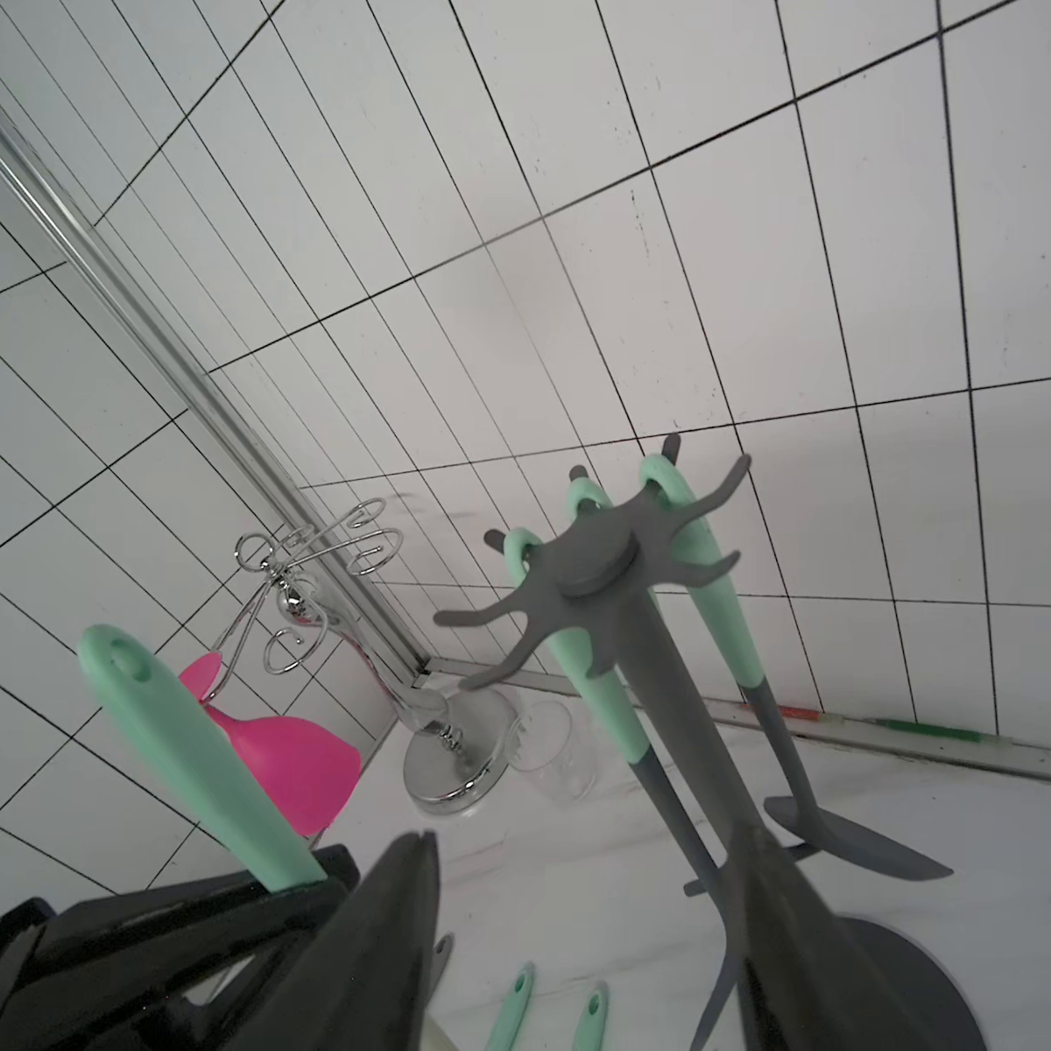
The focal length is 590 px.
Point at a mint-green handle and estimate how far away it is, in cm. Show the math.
Position in the image: (159, 716)
Opposite edges: (88, 628), (296, 884)
Apparent span = √((296 − 88)² + (884 − 628)²) = 330 px
Actual span ≈ 9.5 cm
Distance = focal length × actual span / apparent span = 590 × 9.5 / 330 = 17.0 cm
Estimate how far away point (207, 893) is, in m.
0.190
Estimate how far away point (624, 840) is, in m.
0.542
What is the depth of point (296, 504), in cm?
77.9
